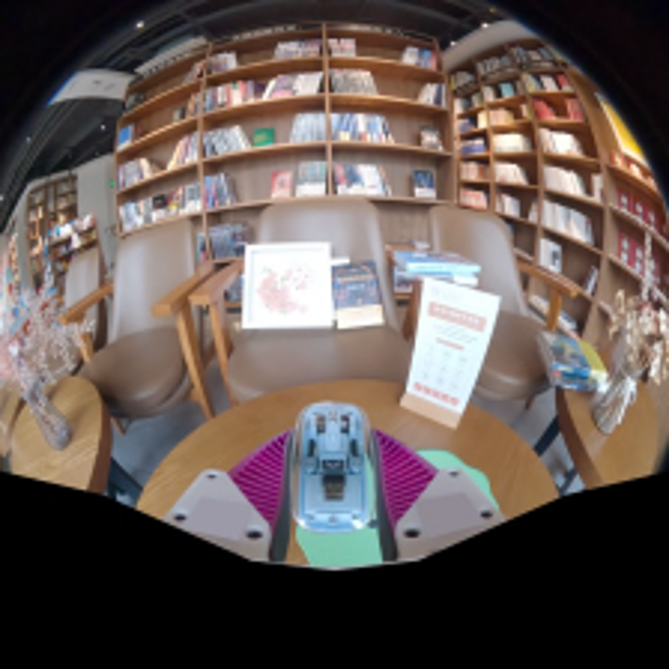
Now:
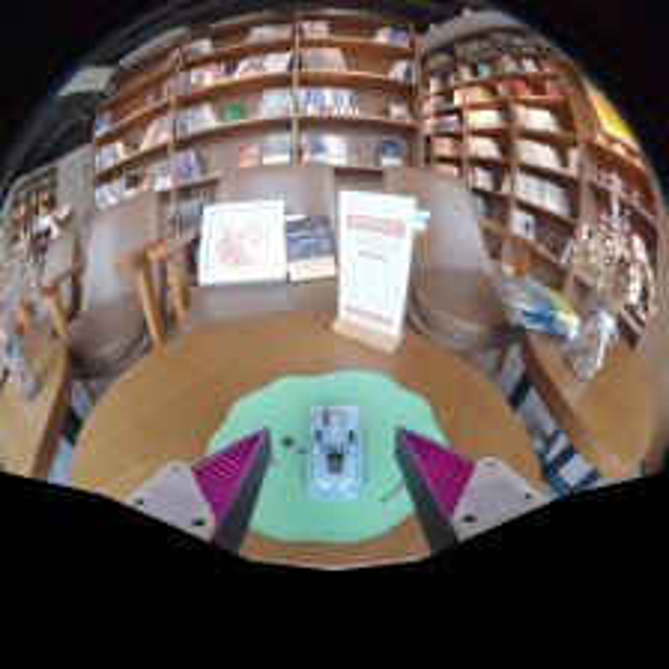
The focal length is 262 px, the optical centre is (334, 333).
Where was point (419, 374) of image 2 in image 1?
[479, 449]
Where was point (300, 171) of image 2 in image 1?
[343, 211]
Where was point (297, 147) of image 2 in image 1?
[332, 177]
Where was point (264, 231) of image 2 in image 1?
[309, 275]
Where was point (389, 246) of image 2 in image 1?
[468, 338]
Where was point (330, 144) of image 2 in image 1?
[364, 174]
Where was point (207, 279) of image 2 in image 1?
[251, 323]
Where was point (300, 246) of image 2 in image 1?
[347, 293]
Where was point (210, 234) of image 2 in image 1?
[253, 276]
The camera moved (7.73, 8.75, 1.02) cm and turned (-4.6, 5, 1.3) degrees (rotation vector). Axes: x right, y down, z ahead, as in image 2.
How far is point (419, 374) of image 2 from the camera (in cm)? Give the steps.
Same point in image 1: (479, 449)
Lens distortion: too large to triangulate
Depth ≈ 34.3 cm
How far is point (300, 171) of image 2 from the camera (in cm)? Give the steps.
Same point in image 1: (343, 211)
Lens distortion: too large to triangulate
Depth ≈ 83.8 cm
